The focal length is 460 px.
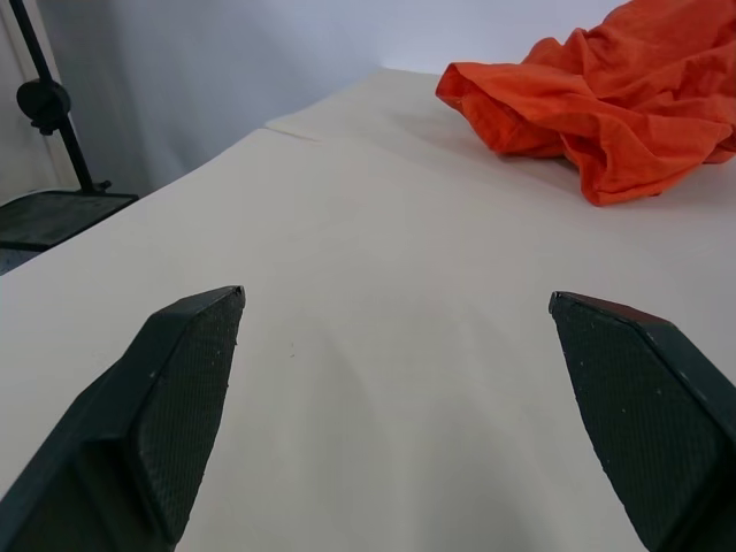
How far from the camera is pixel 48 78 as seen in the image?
2.899 ft

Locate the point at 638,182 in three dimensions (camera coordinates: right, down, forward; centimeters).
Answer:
(19.6, -6.9, 32.5)

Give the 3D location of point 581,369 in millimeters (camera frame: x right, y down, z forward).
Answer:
(43, 19, 91)

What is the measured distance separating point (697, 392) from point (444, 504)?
0.307ft

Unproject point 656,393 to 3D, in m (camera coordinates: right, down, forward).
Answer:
(0.044, 0.018, 0.069)

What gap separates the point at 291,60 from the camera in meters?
0.801

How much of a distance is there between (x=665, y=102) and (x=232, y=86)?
28.87 inches

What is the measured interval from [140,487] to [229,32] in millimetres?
911

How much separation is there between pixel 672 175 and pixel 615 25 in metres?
0.176

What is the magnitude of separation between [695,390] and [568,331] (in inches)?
1.31

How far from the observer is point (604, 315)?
3.22 inches

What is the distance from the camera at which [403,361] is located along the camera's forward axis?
0.189 metres

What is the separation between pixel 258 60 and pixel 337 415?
0.809m

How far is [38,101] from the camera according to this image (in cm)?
89.0

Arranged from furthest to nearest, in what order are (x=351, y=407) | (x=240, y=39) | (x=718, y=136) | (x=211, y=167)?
(x=240, y=39)
(x=211, y=167)
(x=718, y=136)
(x=351, y=407)

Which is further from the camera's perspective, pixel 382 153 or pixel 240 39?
pixel 240 39

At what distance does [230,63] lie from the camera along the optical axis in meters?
0.830

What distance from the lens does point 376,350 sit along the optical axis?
7.65 inches

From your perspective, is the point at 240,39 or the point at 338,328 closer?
the point at 338,328

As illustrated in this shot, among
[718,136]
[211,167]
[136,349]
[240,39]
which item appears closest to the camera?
[136,349]

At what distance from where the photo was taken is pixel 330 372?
18.4cm

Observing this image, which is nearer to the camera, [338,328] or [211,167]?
[338,328]

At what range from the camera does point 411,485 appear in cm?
14.2
